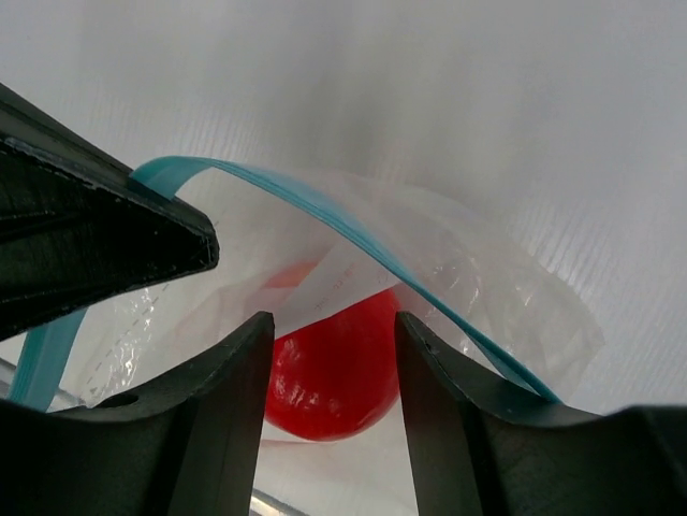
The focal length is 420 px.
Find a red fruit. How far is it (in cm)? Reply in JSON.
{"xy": [335, 378], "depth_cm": 17.3}
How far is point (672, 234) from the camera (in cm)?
19.7
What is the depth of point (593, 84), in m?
0.20
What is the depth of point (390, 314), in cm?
18.4
